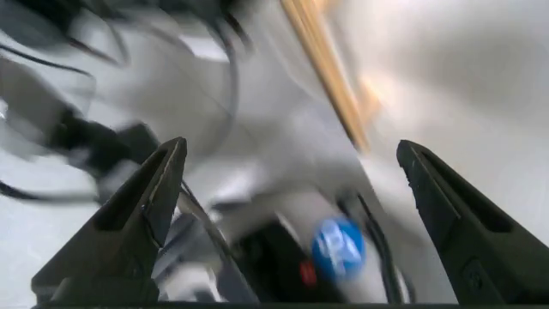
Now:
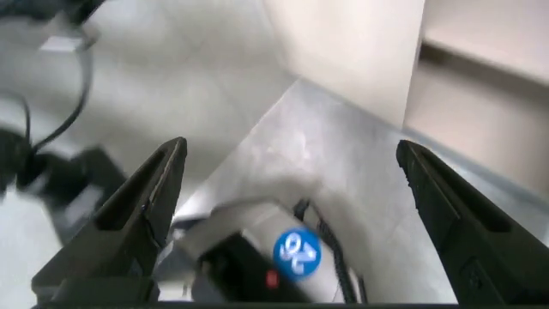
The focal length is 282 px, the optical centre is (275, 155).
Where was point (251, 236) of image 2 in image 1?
[290, 226]
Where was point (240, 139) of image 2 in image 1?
[290, 118]
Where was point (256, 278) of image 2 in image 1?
[296, 271]
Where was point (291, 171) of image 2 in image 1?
[343, 152]
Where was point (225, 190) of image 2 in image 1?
[276, 172]
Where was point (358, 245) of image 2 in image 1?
[417, 239]
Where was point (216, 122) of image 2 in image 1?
[261, 104]
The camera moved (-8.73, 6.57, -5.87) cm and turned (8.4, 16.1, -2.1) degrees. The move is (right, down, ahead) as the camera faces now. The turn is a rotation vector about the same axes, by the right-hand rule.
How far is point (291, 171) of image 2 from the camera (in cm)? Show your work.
Same point in image 1: (343, 152)
Lens distortion: small
Without the rotation = (343, 152) rotated by (-8.4, -16.1, 2.1) degrees = (262, 194)
Shift in x = 262 − 291 = -29 px
Pixels from centre = 262 − 275 = -13 px
Depth = (focal length × move right − pixels from centre × move ahead) / shift = (282 × (-8.73) − (-13) × (-5.87)) / (-29) = (-2461.86 − 76.31) / (-29) = -2538.17 / (-29) = 87.5 cm
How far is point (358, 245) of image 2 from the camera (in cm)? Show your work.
Same point in image 1: (417, 239)
Lens distortion: small
Without the rotation = (417, 239) rotated by (-8.4, -16.1, 2.1) degrees = (329, 280)
Shift in y = 280 − 245 = 35 px
Pixels from centre = 280 − 155 = 125 px
Depth = (focal length × move down − pixels from centre × move ahead) / shift = (282 × 6.57 − 125 × (-5.87)) / 35 = (1852.74 − (-733.75)) / 35 = 2586.49 / 35 = 73.9 cm
